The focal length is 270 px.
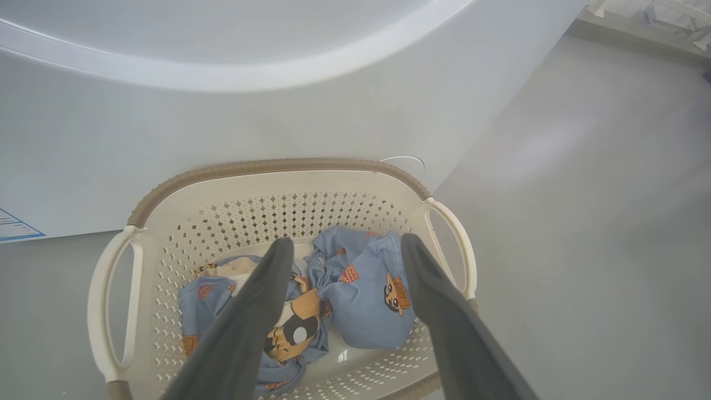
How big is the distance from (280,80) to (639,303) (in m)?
0.708

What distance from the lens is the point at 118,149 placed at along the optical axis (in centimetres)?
22.1

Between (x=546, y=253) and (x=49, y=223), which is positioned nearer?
(x=49, y=223)

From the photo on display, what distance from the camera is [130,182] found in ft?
0.847

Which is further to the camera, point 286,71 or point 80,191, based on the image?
point 80,191

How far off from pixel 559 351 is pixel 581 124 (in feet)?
2.281

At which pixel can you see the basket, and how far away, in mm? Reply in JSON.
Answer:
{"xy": [266, 167], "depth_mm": 279}

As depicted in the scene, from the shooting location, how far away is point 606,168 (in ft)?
2.253

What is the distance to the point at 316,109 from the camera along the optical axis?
0.242 m

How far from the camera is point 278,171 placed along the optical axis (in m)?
0.288

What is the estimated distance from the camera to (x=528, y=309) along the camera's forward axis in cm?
42.7

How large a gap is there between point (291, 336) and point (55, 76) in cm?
26.4

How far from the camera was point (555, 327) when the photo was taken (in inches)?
16.60

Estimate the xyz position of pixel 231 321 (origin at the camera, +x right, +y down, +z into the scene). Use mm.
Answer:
(-31, 27, 69)

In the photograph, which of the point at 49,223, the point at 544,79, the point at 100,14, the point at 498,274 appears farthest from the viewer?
the point at 544,79

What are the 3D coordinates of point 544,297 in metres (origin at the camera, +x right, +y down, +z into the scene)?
(0.313, 0.135, 0.445)

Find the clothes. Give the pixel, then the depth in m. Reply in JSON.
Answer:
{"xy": [364, 291], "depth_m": 0.282}

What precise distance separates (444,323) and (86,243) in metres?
0.439

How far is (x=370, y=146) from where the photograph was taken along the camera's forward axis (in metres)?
0.306
